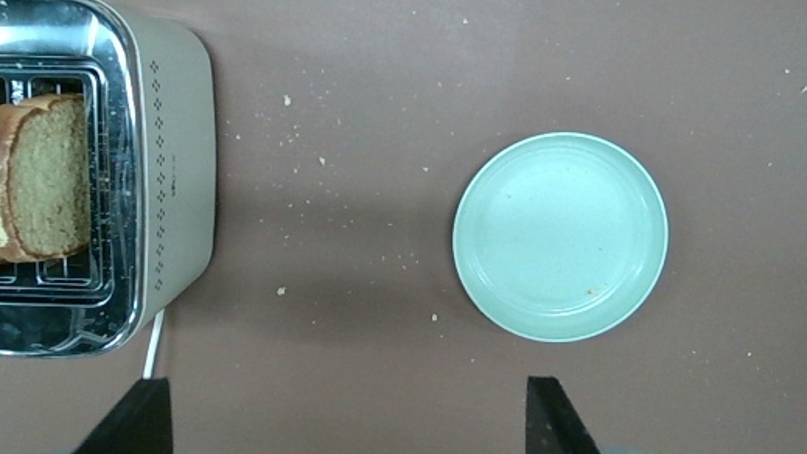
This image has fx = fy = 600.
1. If I add a logo on one half, which half makes it overlap the toaster, left or right?
[A] left
[B] right
A
2. Is it true that the toaster is anywhere but the right half of the image?
[A] no
[B] yes
B
